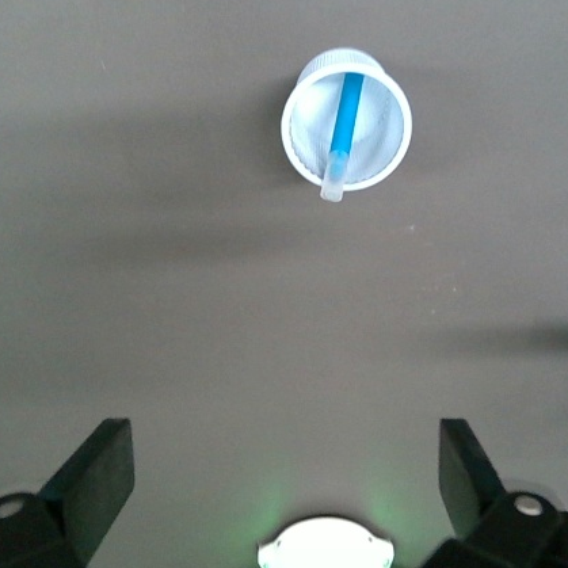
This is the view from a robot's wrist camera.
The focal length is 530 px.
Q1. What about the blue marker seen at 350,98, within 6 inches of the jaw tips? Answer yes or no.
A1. No

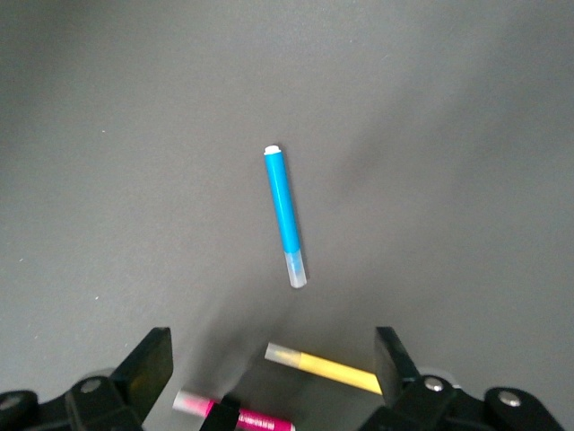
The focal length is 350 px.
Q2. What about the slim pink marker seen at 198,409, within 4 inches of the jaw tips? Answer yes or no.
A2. No

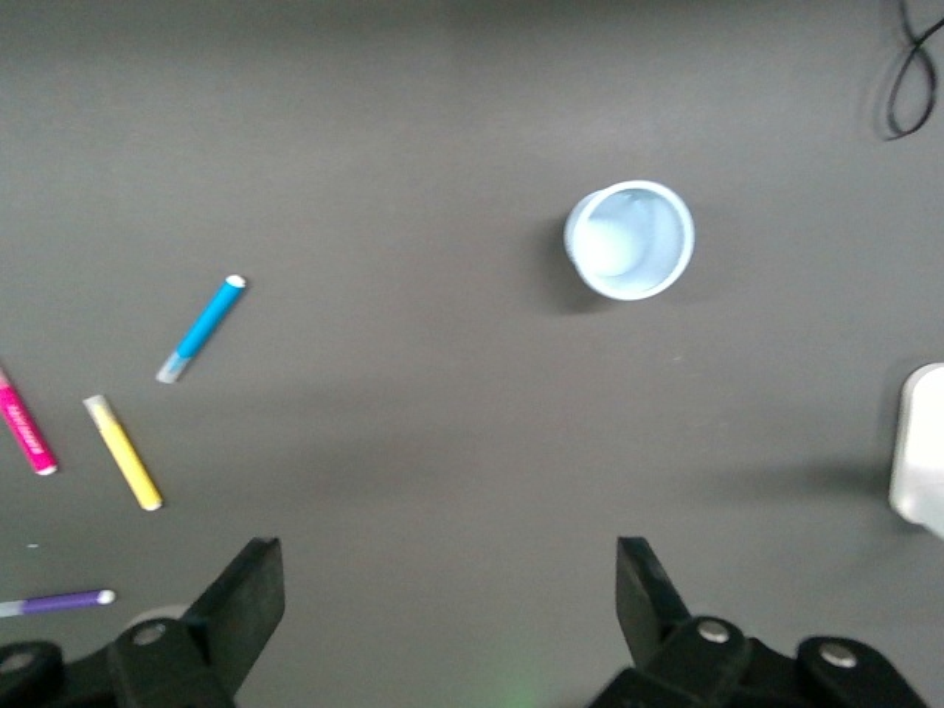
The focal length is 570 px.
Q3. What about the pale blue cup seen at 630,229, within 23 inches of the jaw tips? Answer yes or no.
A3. Yes

